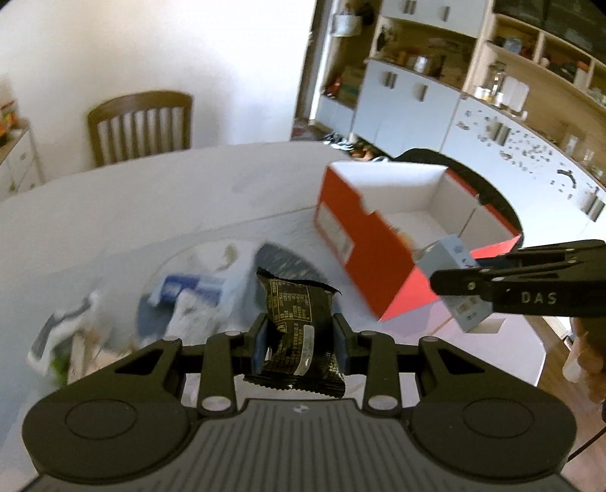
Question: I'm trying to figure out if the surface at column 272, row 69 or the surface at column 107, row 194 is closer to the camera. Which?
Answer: The surface at column 107, row 194

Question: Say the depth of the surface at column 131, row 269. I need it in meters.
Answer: ~0.332 m

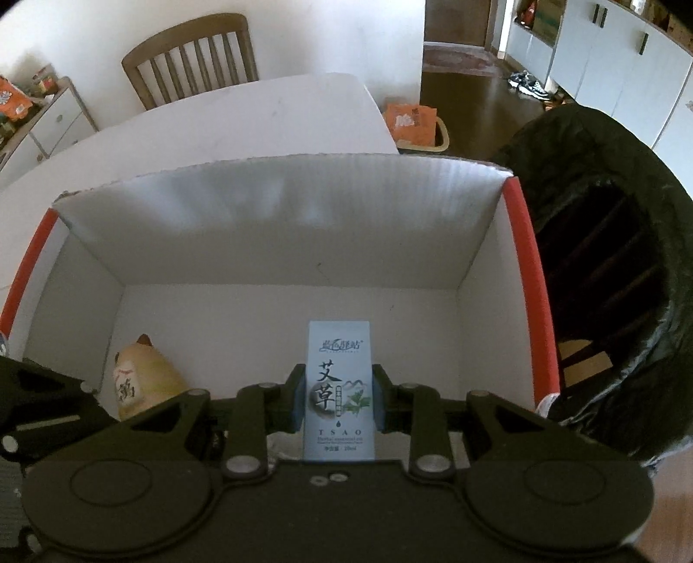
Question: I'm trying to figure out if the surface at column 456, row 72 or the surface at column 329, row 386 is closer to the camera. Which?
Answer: The surface at column 329, row 386

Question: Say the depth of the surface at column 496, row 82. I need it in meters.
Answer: ~1.732 m

